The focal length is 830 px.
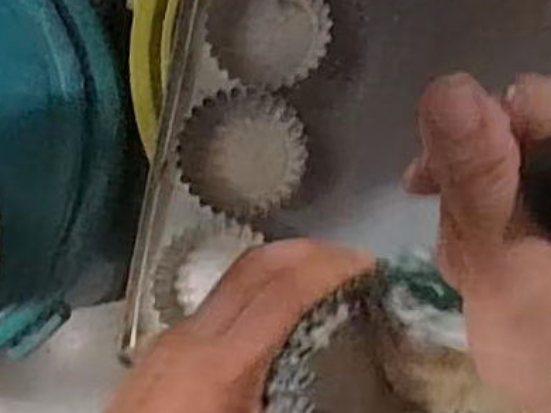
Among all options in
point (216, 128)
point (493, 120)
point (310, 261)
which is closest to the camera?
point (493, 120)

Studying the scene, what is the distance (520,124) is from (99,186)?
51.0 centimetres

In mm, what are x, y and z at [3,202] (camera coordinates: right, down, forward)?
(-227, -4, 694)

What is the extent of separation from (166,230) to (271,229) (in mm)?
81

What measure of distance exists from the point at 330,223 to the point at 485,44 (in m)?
0.19

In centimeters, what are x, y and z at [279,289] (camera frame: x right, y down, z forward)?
(0.2, 3.6, 35.7)

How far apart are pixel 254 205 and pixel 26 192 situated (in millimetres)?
198

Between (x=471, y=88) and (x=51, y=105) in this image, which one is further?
(x=51, y=105)

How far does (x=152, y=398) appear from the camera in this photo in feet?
1.20

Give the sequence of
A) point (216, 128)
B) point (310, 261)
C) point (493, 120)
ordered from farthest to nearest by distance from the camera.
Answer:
point (216, 128) → point (310, 261) → point (493, 120)

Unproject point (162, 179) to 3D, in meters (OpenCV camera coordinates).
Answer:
(-0.088, -0.021, 0.647)

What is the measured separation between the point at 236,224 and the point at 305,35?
15.9 centimetres

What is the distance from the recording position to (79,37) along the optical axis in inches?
27.03

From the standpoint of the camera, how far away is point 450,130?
0.778 ft

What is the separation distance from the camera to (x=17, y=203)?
69.5cm

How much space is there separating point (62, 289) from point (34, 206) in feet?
0.24

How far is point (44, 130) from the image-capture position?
693 millimetres

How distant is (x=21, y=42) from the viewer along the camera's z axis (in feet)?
2.27

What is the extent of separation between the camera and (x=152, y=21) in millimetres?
700

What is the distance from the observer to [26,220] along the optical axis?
2.281 feet

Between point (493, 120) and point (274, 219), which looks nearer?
point (493, 120)

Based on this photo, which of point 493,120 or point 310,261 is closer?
point 493,120

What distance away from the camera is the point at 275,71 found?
662mm
